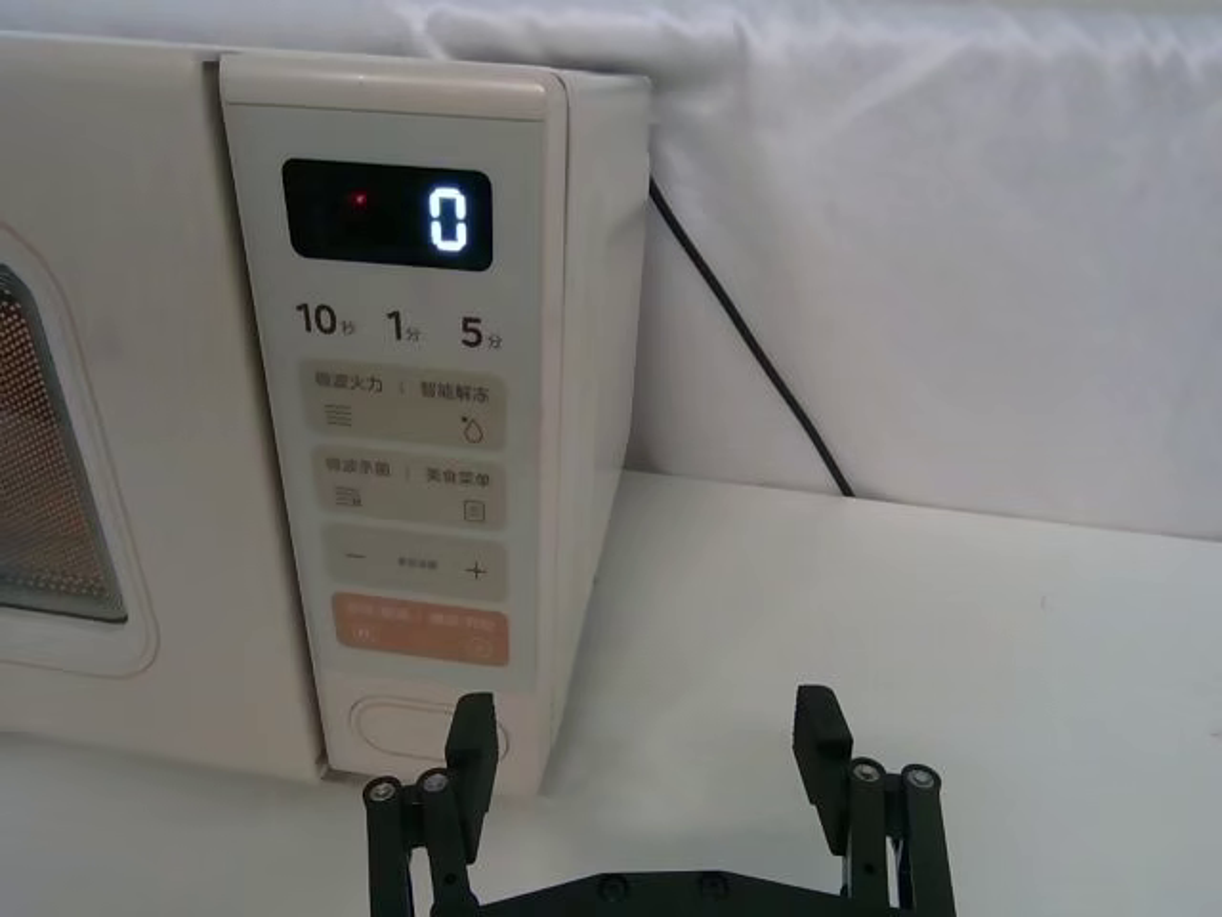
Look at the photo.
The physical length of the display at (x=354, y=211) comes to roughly 5.2 centimeters.
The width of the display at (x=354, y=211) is 2.3 centimeters.
